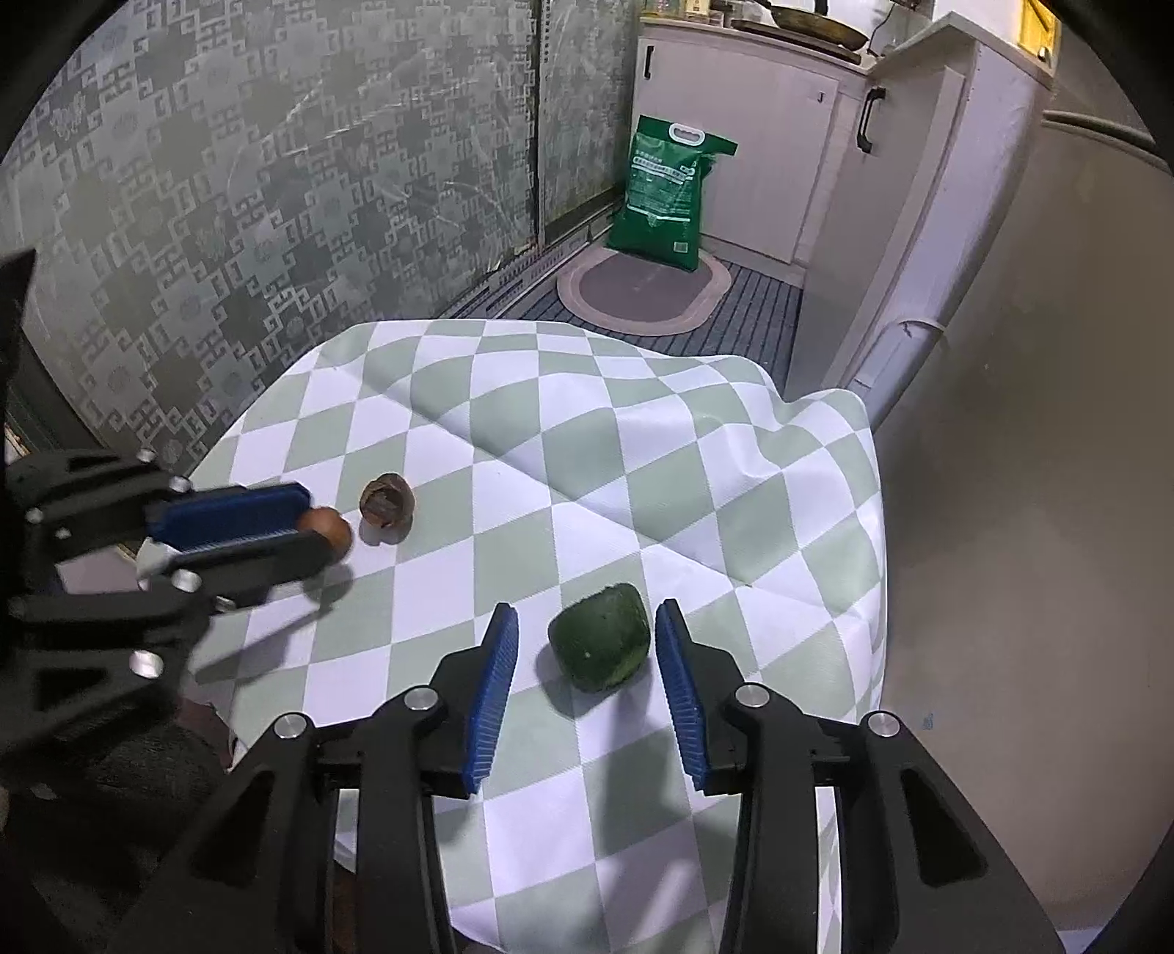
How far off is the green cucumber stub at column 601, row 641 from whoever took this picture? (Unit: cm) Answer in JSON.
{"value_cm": 11.6}
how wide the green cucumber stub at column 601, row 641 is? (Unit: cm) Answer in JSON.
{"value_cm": 2.8}
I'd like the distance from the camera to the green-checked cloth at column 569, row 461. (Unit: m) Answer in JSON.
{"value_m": 0.171}
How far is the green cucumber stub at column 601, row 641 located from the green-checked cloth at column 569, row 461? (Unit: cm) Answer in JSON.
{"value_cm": 7.6}
